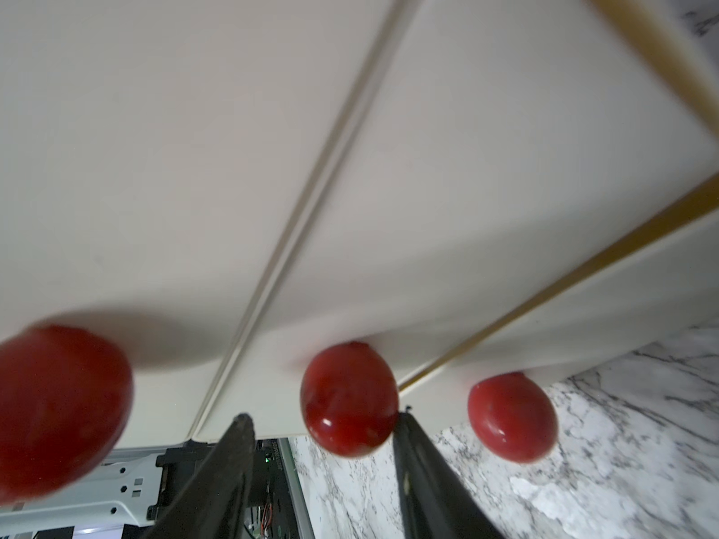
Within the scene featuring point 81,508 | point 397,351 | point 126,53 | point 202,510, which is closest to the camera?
point 126,53

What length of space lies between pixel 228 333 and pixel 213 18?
66 mm

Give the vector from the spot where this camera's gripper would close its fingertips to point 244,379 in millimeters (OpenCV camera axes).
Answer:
(-29, -13, 5)

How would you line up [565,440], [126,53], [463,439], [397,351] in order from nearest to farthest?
[126,53] < [397,351] < [565,440] < [463,439]

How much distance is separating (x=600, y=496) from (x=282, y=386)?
136mm

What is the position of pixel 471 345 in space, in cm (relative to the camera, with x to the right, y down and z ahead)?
(3.7, 2.4, 10.8)

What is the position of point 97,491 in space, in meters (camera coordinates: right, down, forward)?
(-0.299, 0.236, 0.316)

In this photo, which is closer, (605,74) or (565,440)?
(605,74)

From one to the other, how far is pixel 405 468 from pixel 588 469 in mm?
101

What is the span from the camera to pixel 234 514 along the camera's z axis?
78 mm

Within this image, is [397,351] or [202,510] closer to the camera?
[202,510]

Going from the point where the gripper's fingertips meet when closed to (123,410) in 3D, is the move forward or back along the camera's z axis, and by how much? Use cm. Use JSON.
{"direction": "back", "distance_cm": 3.1}

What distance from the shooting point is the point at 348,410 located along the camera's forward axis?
8.4cm

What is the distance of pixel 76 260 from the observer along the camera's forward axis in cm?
4.7

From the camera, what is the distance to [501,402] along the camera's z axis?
12.5cm

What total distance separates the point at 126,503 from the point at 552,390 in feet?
1.447

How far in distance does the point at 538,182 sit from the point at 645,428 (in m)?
0.128

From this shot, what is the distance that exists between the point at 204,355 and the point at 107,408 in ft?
0.086

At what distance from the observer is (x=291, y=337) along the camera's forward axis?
8.6cm

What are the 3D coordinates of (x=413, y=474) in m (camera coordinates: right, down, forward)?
(0.013, 0.050, 0.082)

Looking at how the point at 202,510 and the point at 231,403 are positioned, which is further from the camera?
the point at 231,403

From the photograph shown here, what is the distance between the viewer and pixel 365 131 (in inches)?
1.65

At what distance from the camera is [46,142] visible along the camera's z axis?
0.034 m

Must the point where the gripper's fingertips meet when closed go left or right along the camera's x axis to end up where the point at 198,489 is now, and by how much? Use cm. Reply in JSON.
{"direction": "left", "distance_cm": 2.4}

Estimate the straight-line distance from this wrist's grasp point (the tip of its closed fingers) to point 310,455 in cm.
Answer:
30.0

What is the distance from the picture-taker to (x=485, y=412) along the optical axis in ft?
0.417

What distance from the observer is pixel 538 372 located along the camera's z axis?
13.8cm
